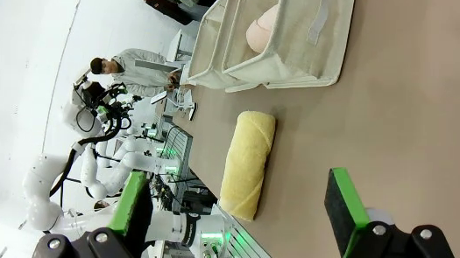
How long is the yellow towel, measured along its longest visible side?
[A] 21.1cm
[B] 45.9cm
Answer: A
